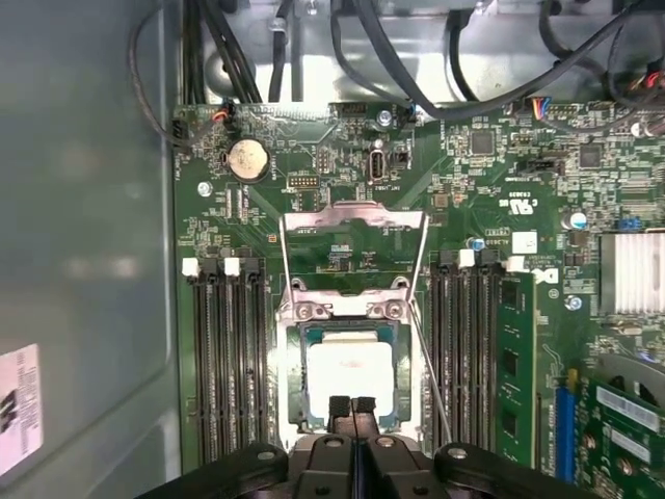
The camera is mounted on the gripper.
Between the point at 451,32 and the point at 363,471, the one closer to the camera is the point at 363,471.
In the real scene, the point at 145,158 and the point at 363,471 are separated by 16.0 centimeters, point to point.
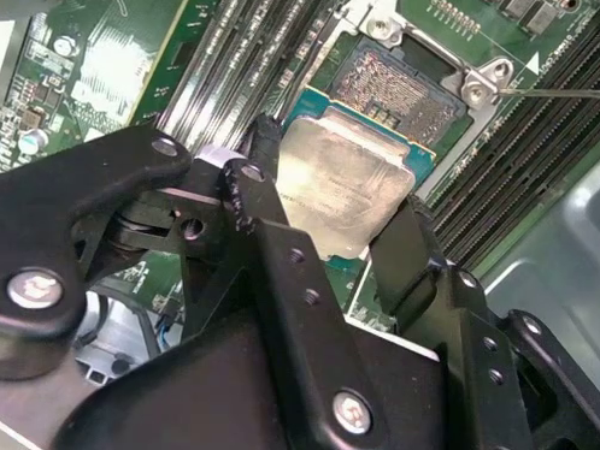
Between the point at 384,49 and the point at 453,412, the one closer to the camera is the point at 453,412.
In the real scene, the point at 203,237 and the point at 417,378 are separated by 5.3 centimeters, point to point.
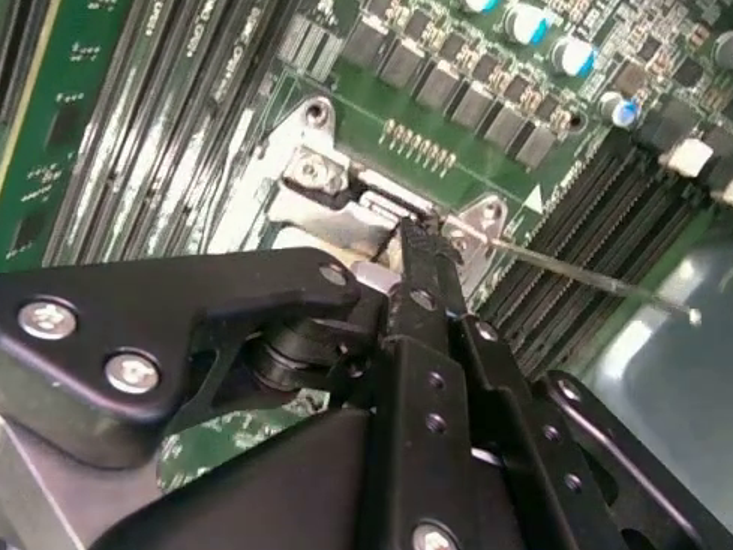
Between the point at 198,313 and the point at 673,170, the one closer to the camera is the point at 198,313.
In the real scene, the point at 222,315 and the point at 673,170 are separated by 12.4 centimeters, point to point.
